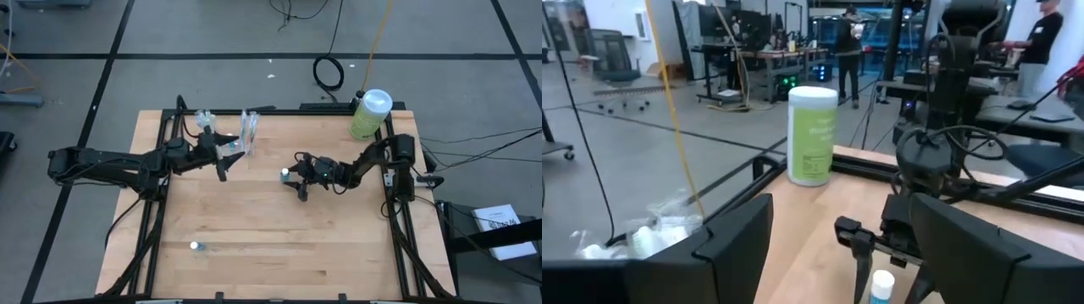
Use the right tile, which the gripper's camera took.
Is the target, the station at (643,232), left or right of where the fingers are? Left
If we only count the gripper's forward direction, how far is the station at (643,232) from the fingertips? 7.3 cm
